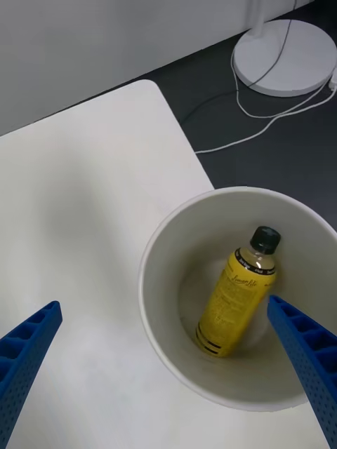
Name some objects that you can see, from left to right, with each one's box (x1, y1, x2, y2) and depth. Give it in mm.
1. white bucket: [139, 187, 337, 411]; 424 mm
2. yellow bottle: [196, 227, 281, 357]; 333 mm
3. white cable: [230, 49, 329, 119]; 1479 mm
4. white lamp: [233, 0, 337, 97]; 1514 mm

